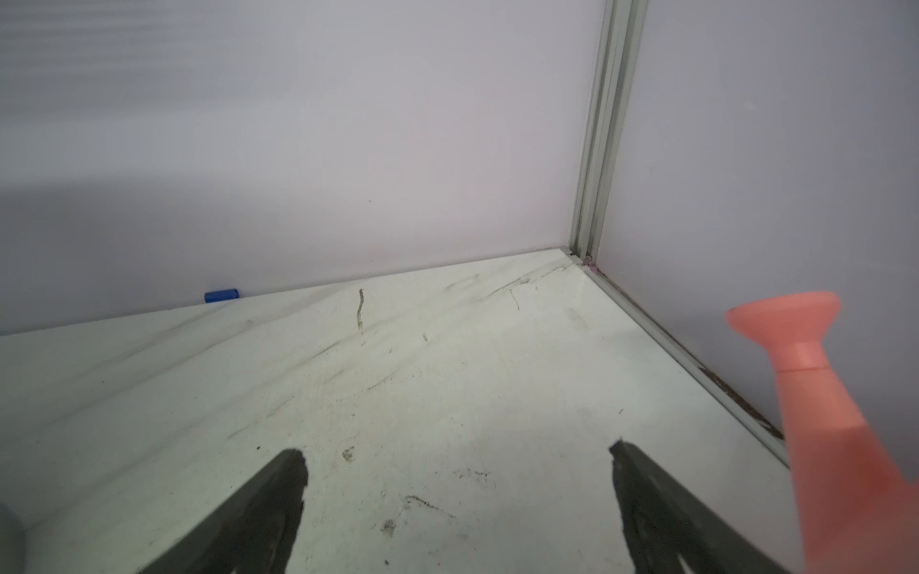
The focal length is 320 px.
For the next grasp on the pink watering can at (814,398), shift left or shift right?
Right.
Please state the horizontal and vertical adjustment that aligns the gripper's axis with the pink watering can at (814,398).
6.4 inches to the right; 0.8 inches down.
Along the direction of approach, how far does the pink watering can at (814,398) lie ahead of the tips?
1.6 inches.
